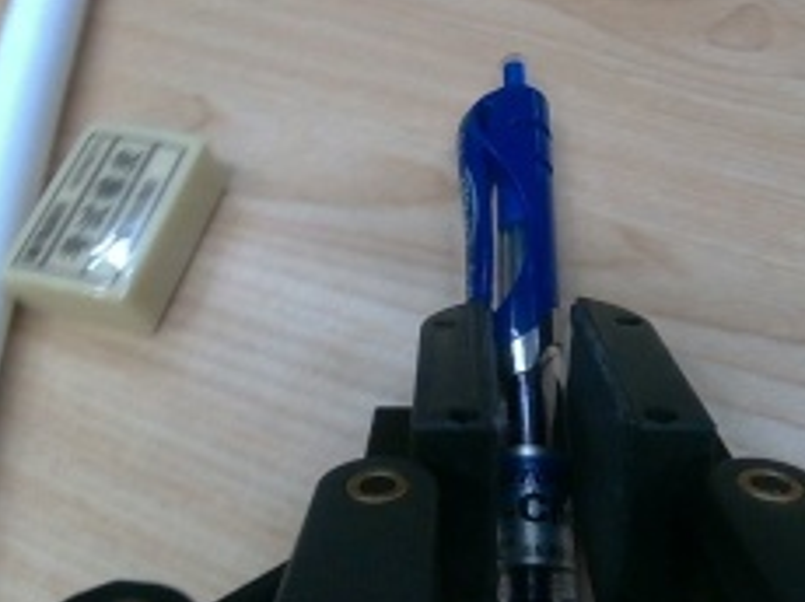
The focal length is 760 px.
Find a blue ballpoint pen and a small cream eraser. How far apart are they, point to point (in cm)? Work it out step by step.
Blue ballpoint pen: at (509, 201), depth ≈ 10.9 cm
Small cream eraser: at (113, 229), depth ≈ 11.7 cm
Gap across the image ≈ 6.0 cm
Depth gap = 11.7 − 10.9 = 0.8 cm
Total distance = √(gap across the image² + depth gap²) = √(6.0² + 0.8²) = 6.1 cm
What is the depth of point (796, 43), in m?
0.15
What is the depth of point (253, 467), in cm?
11.1
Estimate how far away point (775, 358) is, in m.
0.12
